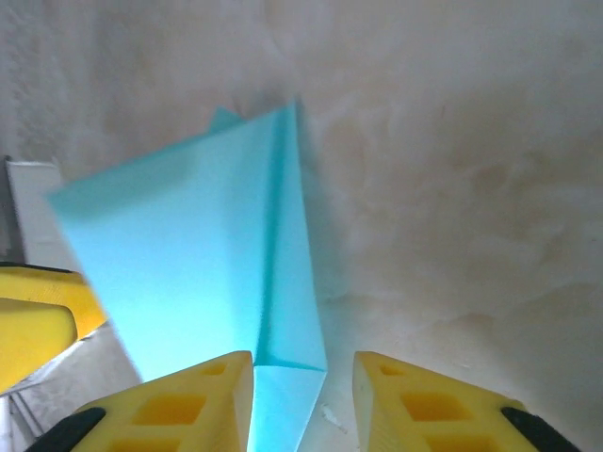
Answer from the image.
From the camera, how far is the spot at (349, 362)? ~5 in
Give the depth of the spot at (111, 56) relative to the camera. ~10 in
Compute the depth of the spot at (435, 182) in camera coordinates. ~4 in
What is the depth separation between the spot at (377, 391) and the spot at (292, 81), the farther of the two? ~3 in
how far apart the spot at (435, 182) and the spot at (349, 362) ~3 in
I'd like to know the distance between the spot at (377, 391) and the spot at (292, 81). ~5 in
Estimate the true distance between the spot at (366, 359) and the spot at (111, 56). ~11 in
